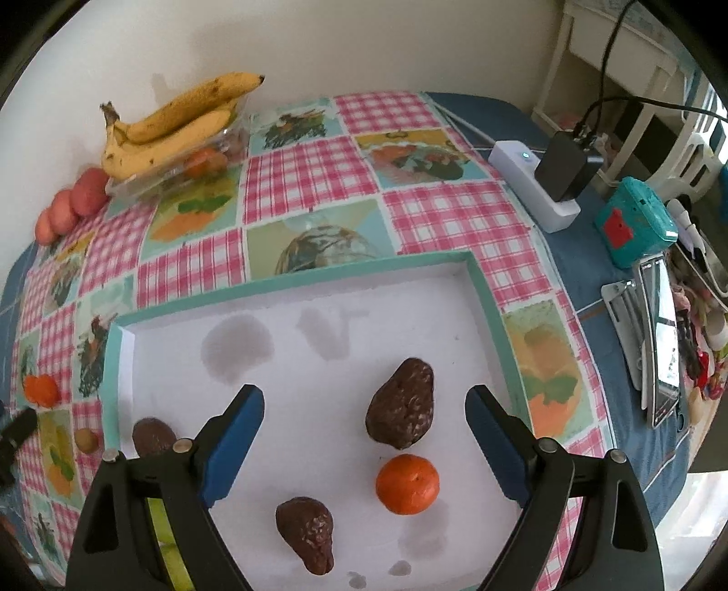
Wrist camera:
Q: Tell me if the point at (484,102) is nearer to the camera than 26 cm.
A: no
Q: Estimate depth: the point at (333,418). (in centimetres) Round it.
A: 17 cm
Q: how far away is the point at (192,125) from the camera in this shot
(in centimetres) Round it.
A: 20 cm
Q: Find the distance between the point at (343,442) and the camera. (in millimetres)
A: 159 mm
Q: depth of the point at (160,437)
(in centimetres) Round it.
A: 14 cm
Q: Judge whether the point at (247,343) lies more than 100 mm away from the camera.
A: yes
